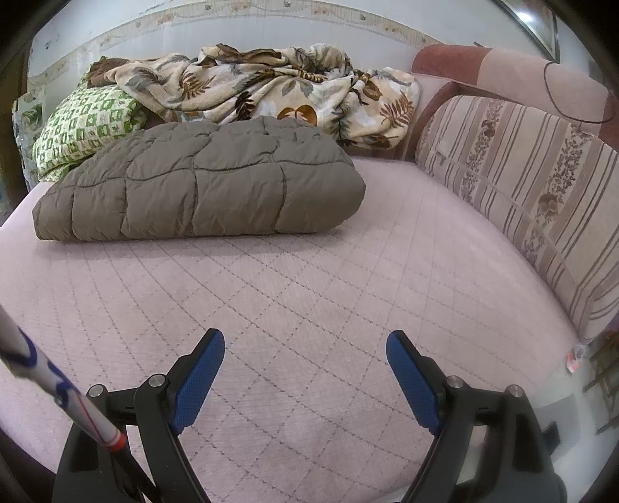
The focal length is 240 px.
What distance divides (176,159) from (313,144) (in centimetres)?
18.3

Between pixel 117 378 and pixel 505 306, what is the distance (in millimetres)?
448

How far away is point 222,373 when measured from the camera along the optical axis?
0.162m

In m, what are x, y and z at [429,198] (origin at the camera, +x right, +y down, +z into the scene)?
(0.280, -0.155, 0.472)

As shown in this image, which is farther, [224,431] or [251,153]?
[251,153]

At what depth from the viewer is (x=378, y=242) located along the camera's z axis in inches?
12.40

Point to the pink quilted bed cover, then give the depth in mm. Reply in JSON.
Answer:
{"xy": [310, 294], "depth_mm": 235}

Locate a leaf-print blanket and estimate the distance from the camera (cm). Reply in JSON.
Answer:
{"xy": [271, 87], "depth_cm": 51.4}

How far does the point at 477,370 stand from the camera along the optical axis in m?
0.175

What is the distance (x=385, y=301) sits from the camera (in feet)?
0.775

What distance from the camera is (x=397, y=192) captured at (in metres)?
0.460

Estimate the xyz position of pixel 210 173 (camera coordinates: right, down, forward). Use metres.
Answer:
(-0.107, -0.105, 0.236)

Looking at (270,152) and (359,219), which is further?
(359,219)

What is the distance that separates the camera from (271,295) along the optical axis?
229mm

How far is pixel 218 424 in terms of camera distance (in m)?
0.132

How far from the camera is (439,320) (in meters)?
0.220

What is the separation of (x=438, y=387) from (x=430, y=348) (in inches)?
6.01

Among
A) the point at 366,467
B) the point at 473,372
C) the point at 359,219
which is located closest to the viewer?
the point at 366,467

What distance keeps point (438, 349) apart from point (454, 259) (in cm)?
17.0
